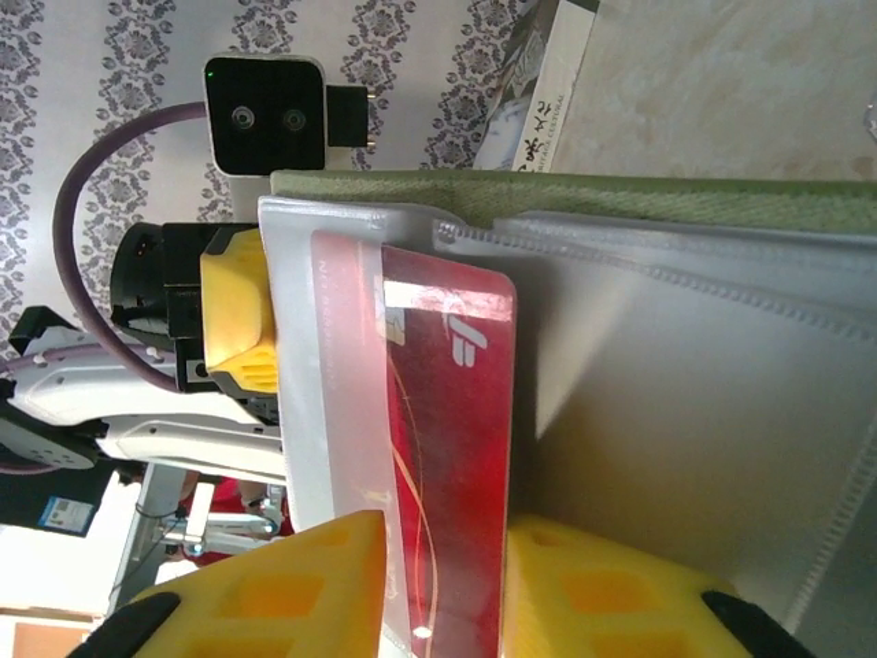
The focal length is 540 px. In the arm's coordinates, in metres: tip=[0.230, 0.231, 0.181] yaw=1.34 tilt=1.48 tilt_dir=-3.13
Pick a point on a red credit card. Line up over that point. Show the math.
Red credit card: pixel (452, 454)
Going straight down, the gripper lands at: (442, 538)
Offset right in the image ≈ 0.019 m
Offset up in the image ≈ 0.002 m
Image right, in the arm's axes = (cos(yaw), sin(yaw)) = (cos(1.34), sin(1.34)) = (0.229, 0.973)
Image up, in the arm's axes = (-sin(yaw), cos(yaw)) = (-0.973, 0.229)
Move = offset right * image right + offset up * image up = 0.019 * (0.229, 0.973) + 0.002 * (-0.973, 0.229) = (0.002, 0.019) m
Target = tip + move = (0.230, 0.231) + (0.002, 0.019) = (0.232, 0.250) m
Distance to move = sqrt(0.002^2 + 0.019^2) = 0.019 m
Lined up to begin with (within 0.02 m)? 0.019 < 0.02, so yes
